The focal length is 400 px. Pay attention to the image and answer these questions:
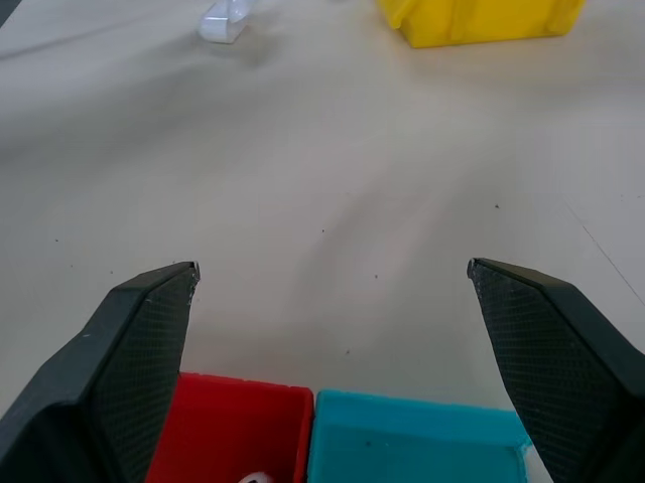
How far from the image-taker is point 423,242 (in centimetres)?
20.3

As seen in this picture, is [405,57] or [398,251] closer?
[398,251]

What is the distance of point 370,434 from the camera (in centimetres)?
13.5

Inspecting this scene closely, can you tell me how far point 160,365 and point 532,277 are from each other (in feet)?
0.251

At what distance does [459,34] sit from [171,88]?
235mm

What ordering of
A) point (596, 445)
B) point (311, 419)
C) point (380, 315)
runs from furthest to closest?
1. point (380, 315)
2. point (311, 419)
3. point (596, 445)

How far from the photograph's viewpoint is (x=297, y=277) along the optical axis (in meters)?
0.192

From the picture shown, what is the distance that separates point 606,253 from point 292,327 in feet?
0.525

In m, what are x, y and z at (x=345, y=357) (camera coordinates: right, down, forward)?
(0.012, 0.048, 0.164)

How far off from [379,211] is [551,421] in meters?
0.155

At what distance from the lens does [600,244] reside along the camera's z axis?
199 millimetres

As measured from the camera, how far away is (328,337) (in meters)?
0.171

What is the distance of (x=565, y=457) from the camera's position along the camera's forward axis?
0.218ft

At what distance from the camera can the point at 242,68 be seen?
0.319 m

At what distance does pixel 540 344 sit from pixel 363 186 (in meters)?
0.165

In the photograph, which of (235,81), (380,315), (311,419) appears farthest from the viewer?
(235,81)

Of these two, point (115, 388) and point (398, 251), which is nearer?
point (115, 388)

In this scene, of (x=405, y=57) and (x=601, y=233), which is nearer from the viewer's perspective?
(x=601, y=233)

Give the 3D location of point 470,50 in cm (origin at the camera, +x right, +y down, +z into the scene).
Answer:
(12.7, -15.8, 32.5)

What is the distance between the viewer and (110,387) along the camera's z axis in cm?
5.9

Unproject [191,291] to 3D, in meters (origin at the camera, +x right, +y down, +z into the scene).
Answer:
(-0.031, 0.013, 0.100)

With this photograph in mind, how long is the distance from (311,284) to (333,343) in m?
0.032

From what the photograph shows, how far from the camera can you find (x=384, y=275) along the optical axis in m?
0.192
